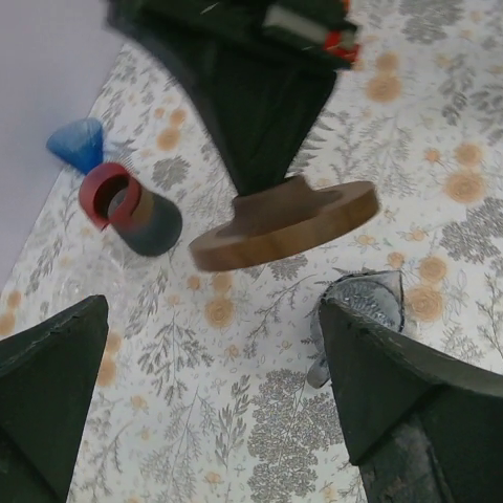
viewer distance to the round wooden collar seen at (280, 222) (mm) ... 188
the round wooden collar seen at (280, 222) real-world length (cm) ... 9.4
